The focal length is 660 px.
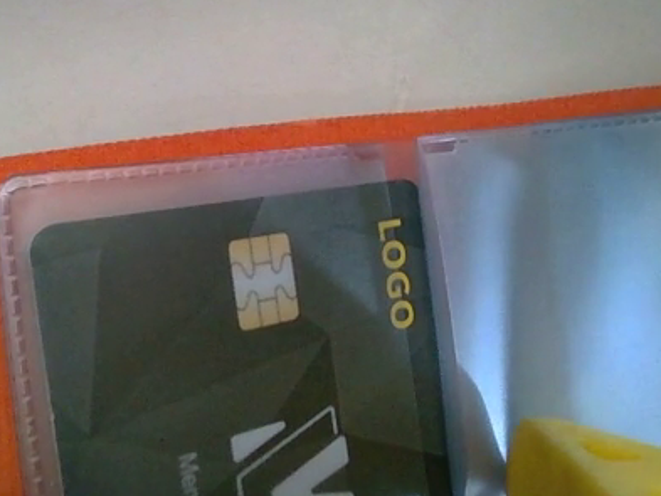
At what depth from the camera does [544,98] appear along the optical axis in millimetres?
112

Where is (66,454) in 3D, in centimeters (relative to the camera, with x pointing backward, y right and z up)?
(-7.4, -3.0, -2.4)

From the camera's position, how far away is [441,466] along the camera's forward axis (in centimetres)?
9.2

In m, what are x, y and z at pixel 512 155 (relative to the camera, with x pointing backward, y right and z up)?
(-0.099, 0.026, 0.014)

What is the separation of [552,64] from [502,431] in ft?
0.20

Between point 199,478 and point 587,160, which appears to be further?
point 587,160

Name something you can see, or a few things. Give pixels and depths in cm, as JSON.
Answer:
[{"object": "gold chip", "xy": [264, 283], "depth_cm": 8.3}]

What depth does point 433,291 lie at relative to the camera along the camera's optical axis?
0.09 metres

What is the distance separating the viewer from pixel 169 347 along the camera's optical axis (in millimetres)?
78

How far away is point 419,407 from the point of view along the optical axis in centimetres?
9.1

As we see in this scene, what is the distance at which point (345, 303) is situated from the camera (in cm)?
8.7

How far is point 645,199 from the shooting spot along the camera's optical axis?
107 millimetres

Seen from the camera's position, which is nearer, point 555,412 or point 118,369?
point 118,369

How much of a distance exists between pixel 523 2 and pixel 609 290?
4.8 cm

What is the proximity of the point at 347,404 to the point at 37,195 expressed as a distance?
4.7cm

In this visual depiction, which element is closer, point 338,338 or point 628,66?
point 338,338

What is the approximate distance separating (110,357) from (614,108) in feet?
0.28

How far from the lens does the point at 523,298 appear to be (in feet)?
0.32
